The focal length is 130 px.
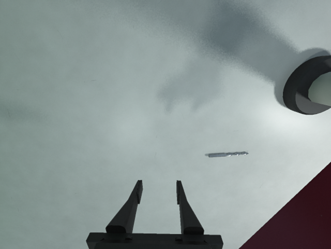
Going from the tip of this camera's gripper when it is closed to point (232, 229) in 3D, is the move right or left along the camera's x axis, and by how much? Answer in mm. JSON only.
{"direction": "right", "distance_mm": 200}

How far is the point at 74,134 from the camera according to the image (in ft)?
0.796

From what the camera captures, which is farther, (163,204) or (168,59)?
(163,204)

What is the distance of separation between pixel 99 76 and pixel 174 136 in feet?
0.526

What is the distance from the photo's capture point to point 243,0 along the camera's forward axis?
0.172 metres

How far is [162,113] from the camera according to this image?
23.2cm

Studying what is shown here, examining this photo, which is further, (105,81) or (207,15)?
(105,81)

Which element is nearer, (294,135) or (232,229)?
(294,135)

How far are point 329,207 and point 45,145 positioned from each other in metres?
0.857

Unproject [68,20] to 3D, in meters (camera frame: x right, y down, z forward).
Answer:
(-0.130, -0.138, 0.176)

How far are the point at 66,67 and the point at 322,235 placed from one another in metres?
0.865

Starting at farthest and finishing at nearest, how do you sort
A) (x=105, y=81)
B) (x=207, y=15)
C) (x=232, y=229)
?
(x=232, y=229)
(x=105, y=81)
(x=207, y=15)

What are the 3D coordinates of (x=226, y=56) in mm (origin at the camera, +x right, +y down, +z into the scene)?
(92, -103, 198)

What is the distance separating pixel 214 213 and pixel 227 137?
228 mm

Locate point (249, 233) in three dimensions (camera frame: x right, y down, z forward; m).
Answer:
(0.248, 0.321, 0.387)

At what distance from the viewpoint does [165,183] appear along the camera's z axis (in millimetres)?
299

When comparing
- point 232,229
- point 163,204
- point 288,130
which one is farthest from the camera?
point 232,229

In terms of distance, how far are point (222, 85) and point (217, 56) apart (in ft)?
0.146

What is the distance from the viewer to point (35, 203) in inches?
12.27

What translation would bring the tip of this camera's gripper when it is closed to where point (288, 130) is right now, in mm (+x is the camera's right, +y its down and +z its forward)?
(243, -55, 106)

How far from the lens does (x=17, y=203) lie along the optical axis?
31.1 centimetres

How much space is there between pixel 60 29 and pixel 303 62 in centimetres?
36.0

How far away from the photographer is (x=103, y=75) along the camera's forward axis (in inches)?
8.02

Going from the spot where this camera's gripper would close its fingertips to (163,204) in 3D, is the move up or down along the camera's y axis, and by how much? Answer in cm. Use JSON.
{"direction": "down", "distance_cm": 13.2}

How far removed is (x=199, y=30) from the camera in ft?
0.604

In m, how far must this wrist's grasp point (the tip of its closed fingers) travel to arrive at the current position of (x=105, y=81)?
0.172

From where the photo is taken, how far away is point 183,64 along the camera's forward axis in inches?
7.91
